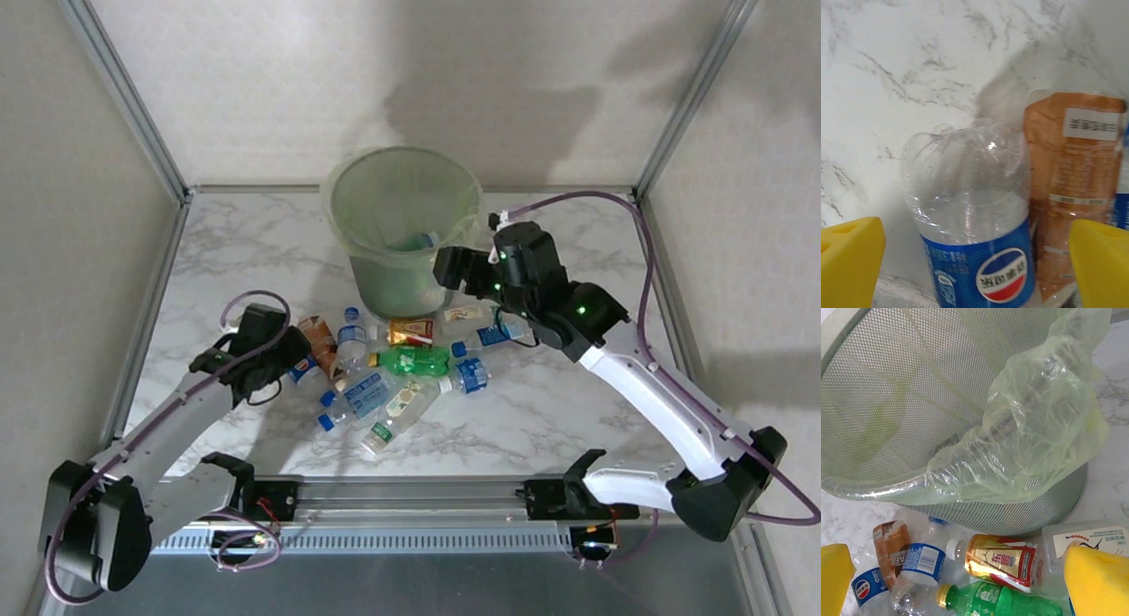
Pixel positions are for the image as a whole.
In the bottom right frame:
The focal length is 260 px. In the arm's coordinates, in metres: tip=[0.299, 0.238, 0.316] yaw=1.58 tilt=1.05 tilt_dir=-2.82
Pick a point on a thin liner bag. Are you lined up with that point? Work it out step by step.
Thin liner bag: pixel (1037, 429)
Spot straight below the gripper: (1076, 599)
Offset right in the image ≈ 0.032 m, ignoring height (the point only appears left of the landing spot because of the viewpoint)
Offset up in the image ≈ 0.062 m
Image right, in the arm's axes = (cos(yaw), sin(yaw)) = (cos(1.58), sin(1.58)) = (-0.009, 1.000)
Image up, in the arm's axes = (-sin(yaw), cos(yaw)) = (-1.000, -0.009)
Move = offset right × image right + offset up × image up = 0.032 × (-0.009, 1.000) + 0.062 × (-1.000, -0.009) = (-0.062, 0.031) m
Target = tip + move = (0.299, 0.238) + (-0.062, 0.031) = (0.237, 0.269) m
Length of the move = √((-0.062)² + 0.031²) = 0.069 m
Lined up (within 0.02 m)? 0.069 ≥ 0.02, so no
